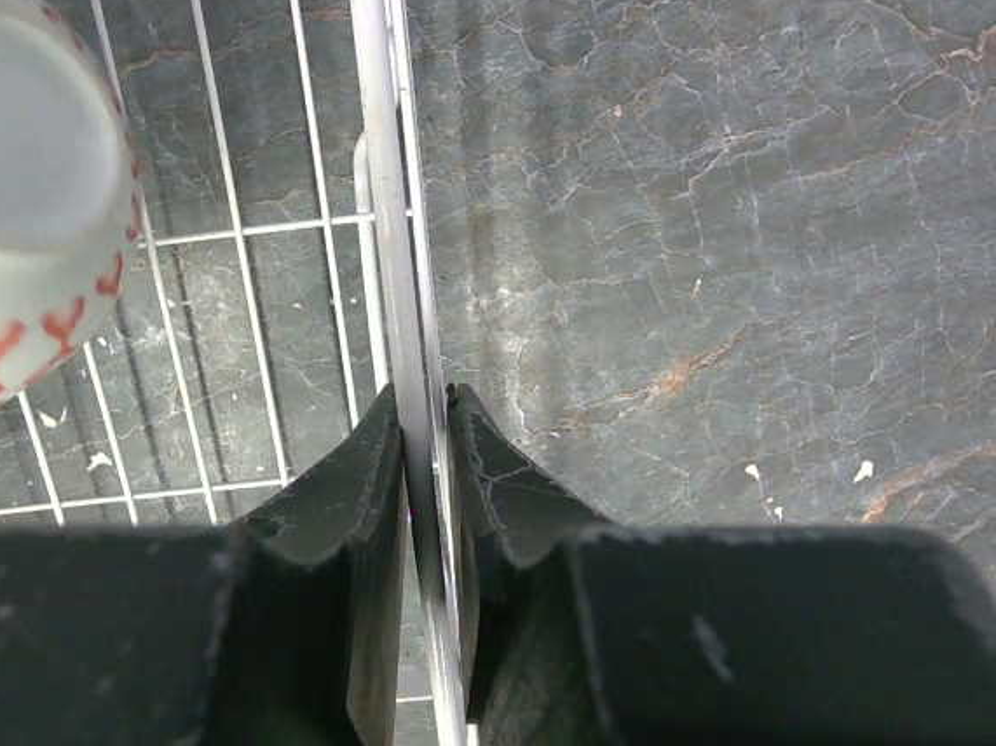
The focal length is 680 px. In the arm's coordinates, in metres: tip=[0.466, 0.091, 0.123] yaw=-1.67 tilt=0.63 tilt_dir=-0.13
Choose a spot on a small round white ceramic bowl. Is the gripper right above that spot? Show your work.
Small round white ceramic bowl: pixel (9, 161)
Where the gripper would land: (423, 301)
Gap right in the image: about -0.084 m
Gap up in the image: about 0.053 m
Image right, in the arm's axes = (cos(yaw), sin(yaw)) = (cos(-1.67), sin(-1.67)) = (-0.099, -0.995)
Image up, in the arm's axes = (-sin(yaw), cos(yaw)) = (0.995, -0.099)
Move = gap right * image right + gap up * image up = -0.084 * (-0.099, -0.995) + 0.053 * (0.995, -0.099) = (0.061, 0.078) m
Goal = tip + move = (0.466, 0.091) + (0.061, 0.078) = (0.527, 0.169) m
Length of the move = sqrt(0.061^2 + 0.078^2) = 0.099 m
Lined up (within 0.02 m)? 0.099 >= 0.02, so no
